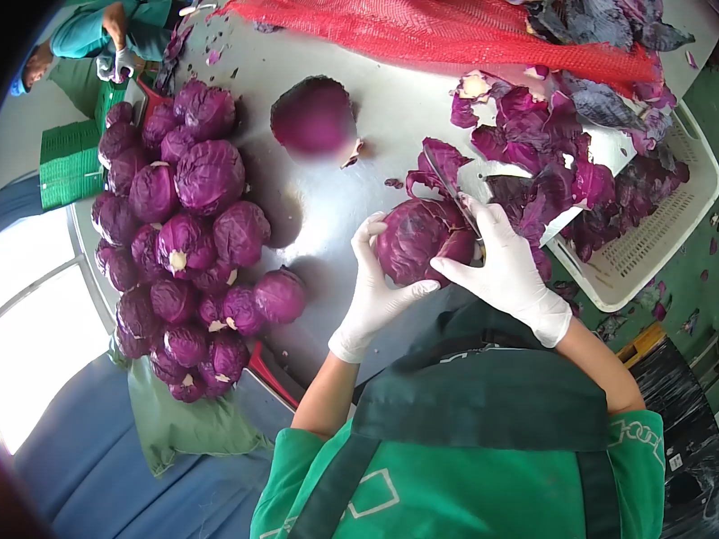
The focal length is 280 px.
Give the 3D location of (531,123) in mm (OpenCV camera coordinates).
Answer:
(205, -183, 256)

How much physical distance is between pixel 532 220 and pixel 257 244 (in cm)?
43.5

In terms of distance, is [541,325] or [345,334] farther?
[345,334]

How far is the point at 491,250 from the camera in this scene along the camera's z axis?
253 mm

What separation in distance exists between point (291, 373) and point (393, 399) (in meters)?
0.442

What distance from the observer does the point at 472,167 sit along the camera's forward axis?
13.13 inches

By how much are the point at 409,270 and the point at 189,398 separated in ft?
2.235

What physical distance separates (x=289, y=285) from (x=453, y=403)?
0.337 metres

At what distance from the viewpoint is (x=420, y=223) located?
28.8cm

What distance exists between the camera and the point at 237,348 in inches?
22.67

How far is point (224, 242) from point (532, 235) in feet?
1.547

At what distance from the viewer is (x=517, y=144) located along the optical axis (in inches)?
11.11

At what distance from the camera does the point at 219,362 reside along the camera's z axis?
532 mm

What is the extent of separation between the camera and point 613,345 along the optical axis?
0.824 metres

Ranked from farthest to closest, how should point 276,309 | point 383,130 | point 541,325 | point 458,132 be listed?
1. point 276,309
2. point 383,130
3. point 458,132
4. point 541,325

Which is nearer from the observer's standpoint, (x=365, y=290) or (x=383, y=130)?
(x=365, y=290)

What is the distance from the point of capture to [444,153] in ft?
1.108

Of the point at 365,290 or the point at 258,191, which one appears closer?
the point at 365,290

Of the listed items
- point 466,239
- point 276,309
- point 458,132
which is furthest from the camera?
point 276,309

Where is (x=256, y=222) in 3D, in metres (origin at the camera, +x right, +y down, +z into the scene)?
(-0.177, -0.079, 0.444)

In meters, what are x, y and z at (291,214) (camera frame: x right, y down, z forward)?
(-0.125, -0.100, 0.486)

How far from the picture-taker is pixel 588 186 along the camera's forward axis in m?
0.251

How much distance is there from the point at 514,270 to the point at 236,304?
49.4 centimetres
